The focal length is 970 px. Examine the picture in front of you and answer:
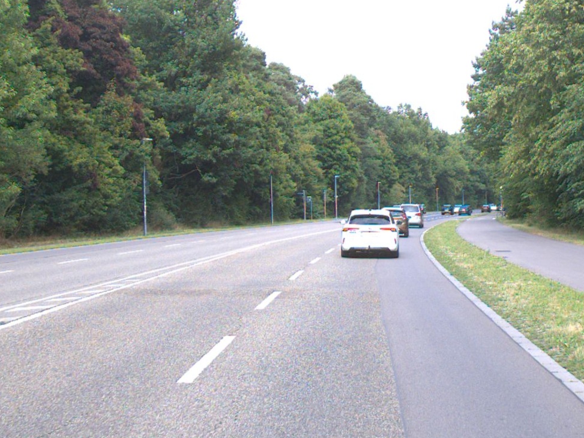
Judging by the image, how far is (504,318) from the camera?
1315 cm

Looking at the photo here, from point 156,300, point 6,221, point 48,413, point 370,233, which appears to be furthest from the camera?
point 6,221

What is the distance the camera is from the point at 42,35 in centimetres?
4614

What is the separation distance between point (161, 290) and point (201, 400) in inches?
407

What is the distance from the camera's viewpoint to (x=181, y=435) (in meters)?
6.55

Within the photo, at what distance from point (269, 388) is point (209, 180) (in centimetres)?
6082

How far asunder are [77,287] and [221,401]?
1136 centimetres

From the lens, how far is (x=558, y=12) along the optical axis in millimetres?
45291

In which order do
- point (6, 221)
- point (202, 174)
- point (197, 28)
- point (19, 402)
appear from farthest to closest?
1. point (202, 174)
2. point (197, 28)
3. point (6, 221)
4. point (19, 402)

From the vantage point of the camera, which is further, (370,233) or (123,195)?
(123,195)

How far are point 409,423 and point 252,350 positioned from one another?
3.68 m

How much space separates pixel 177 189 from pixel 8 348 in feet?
198

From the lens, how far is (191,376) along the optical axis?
8.67 m

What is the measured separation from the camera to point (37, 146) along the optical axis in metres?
38.0

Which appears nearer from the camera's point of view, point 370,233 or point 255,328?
point 255,328

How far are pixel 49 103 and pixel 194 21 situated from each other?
3292 cm

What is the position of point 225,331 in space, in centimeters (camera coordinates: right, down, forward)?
(-80, 130, 1192)

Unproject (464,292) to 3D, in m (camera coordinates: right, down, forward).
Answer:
(3.12, 1.27, 17.36)

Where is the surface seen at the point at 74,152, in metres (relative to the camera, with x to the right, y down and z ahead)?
(-10.27, -3.02, 46.99)

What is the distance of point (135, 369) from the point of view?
29.9 feet

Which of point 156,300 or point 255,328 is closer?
point 255,328

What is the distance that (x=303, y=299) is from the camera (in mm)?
15739

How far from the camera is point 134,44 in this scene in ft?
223
